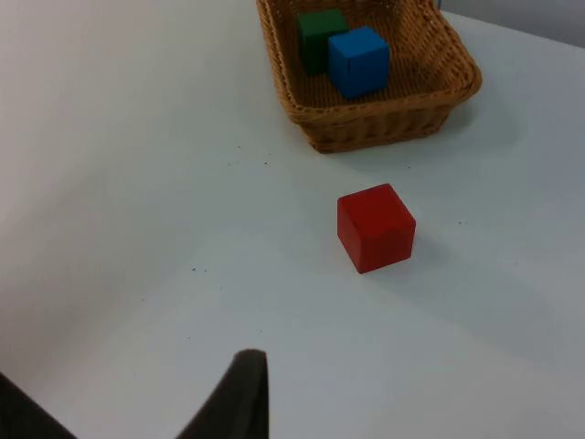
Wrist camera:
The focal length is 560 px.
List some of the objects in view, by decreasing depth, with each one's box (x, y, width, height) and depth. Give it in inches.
- green cube: [297, 8, 51, 67]; 24.4 in
- brown wicker basket: [257, 0, 225, 153]; 24.1 in
- blue cube: [328, 27, 62, 72]; 23.0 in
- red cube: [337, 184, 79, 89]; 17.5 in

